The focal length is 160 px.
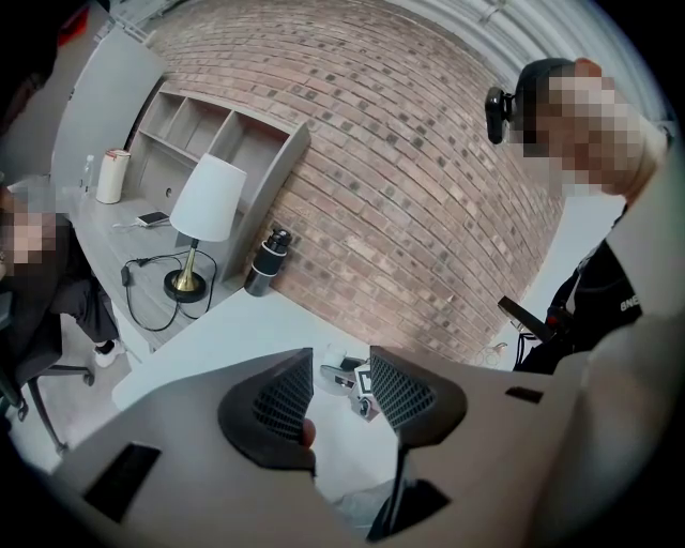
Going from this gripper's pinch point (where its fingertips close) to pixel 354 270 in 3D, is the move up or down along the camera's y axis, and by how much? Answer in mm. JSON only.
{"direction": "up", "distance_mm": 54}

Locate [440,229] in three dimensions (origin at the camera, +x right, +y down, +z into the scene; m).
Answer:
(0.401, -0.164, 0.576)

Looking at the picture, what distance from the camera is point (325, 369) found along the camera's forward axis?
371mm

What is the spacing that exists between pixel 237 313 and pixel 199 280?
6.60 inches

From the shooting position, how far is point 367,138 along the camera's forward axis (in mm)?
493

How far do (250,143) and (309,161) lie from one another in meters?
0.249

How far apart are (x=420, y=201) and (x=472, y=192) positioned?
264 mm

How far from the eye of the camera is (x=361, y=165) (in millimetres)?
522

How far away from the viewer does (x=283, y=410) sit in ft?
0.207

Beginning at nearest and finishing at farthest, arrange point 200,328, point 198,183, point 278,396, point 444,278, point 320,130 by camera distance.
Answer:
point 278,396, point 198,183, point 200,328, point 320,130, point 444,278

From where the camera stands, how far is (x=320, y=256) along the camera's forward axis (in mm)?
617

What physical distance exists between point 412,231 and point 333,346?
0.493 m

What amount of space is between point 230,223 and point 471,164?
91.0cm

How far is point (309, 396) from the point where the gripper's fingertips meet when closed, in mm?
46

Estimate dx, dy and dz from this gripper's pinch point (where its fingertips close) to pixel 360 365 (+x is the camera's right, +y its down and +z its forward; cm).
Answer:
(4.8, 21.4, 30.4)

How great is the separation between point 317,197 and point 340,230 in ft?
0.491

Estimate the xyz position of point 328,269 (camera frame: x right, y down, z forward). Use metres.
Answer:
(-0.047, -0.005, 0.630)

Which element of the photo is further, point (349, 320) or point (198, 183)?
point (349, 320)

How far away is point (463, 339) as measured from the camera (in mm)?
725

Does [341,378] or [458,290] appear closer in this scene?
[341,378]

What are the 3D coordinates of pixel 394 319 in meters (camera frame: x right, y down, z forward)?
(0.243, 0.220, 0.687)

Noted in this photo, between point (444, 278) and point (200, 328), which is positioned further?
point (444, 278)

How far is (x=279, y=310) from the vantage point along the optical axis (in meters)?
0.568

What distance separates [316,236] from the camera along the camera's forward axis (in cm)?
59.6

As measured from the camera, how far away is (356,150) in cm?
50.7

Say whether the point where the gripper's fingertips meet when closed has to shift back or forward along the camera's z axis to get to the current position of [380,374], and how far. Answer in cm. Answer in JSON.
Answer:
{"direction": "back", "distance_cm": 2.2}

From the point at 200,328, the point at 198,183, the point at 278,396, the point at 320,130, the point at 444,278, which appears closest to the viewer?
the point at 278,396
